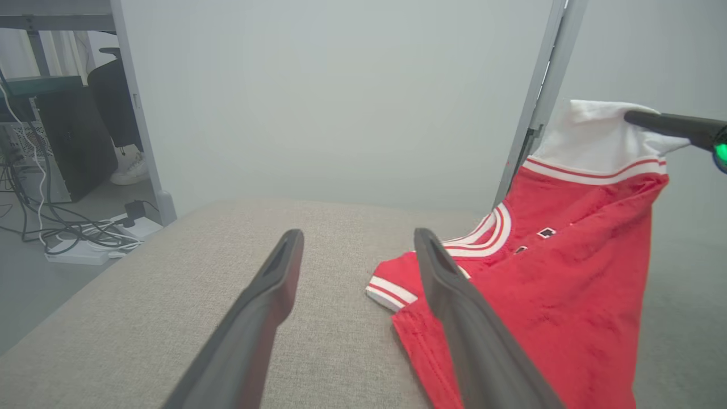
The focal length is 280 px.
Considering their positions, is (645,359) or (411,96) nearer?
(645,359)

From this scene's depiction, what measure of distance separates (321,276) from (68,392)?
21.9cm

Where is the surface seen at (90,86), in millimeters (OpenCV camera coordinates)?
(-1319, -634, 1283)

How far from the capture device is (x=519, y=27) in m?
0.596

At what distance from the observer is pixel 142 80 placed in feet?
2.172

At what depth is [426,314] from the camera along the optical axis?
0.235 meters

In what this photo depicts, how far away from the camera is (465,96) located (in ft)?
2.178

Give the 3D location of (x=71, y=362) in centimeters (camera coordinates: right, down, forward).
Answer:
(-23.8, 11.9, 21.4)

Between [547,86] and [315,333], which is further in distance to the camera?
[547,86]

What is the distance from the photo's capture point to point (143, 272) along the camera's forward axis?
1.032ft

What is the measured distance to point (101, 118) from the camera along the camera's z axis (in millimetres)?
1391

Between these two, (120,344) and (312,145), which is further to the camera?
(312,145)

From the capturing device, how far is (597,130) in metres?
0.286

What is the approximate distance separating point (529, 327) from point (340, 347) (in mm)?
150

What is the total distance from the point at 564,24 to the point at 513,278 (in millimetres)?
684

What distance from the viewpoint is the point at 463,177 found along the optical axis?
756 millimetres

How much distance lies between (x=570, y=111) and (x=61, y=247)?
4.574ft
